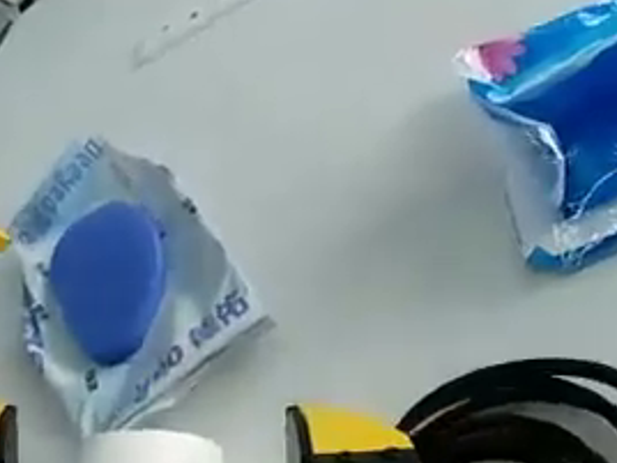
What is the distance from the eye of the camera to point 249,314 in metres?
0.186

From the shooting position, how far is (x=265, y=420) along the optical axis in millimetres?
176

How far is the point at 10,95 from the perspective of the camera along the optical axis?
54.3cm

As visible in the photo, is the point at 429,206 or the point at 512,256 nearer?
the point at 512,256

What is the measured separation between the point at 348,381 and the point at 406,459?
83mm

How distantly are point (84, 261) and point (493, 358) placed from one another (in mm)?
216

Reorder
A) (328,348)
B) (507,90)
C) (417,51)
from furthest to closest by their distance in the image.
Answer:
(417,51), (328,348), (507,90)

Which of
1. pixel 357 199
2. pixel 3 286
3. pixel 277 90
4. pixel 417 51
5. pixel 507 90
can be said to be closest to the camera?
pixel 507 90

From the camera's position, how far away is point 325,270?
0.200m

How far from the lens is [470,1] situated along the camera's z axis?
23.8 centimetres

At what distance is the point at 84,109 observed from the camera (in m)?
0.396

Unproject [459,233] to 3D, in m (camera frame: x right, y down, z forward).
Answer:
(0.058, 0.001, 0.182)

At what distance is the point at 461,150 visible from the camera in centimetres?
19.9

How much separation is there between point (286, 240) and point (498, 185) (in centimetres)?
9.5

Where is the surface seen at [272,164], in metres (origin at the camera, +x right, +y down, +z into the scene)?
(-0.018, -0.034, 0.246)

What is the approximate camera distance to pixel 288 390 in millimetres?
179

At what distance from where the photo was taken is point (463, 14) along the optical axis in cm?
23.6

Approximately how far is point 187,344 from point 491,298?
11.8cm

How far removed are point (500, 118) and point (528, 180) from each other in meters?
0.024

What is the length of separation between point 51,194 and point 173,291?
14.2 cm

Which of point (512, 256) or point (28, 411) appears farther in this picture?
point (28, 411)

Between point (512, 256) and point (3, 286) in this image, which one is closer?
point (512, 256)

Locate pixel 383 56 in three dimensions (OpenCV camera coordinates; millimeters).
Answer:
(44, -91, 249)
